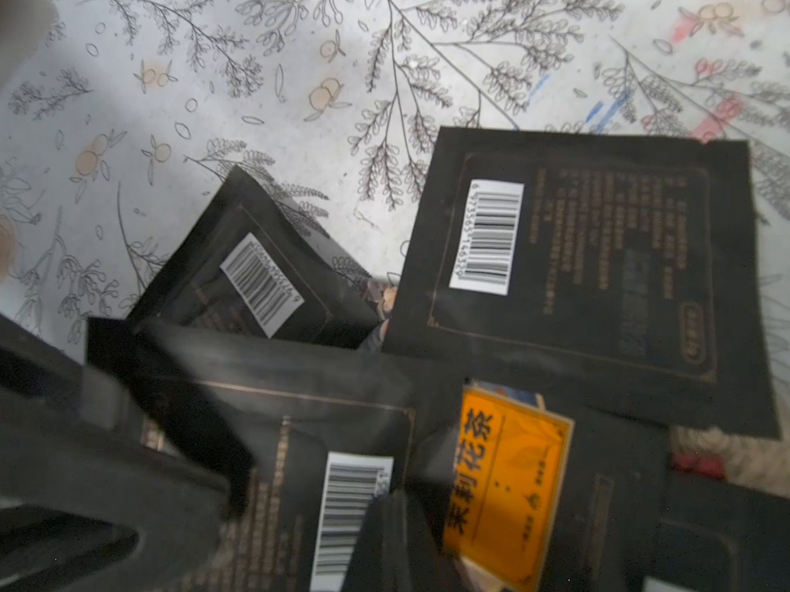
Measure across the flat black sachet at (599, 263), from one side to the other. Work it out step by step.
Actual size ≈ 7.8 cm
Opposite edges: (582, 404), (616, 136)
Apparent size = √((616 - 582)² + (404 - 136)²) = 270 px
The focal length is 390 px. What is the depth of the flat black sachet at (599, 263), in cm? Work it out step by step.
Distance = focal length · actual size / apparent size = 390 · 7.8 / 270 = 11.3 cm
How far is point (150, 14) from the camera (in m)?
0.186
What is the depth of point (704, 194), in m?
0.108
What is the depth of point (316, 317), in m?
0.122
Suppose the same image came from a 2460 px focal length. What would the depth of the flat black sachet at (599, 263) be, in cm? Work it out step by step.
Distance = focal length · actual size / apparent size = 2460 · 7.8 / 270 = 71.1 cm
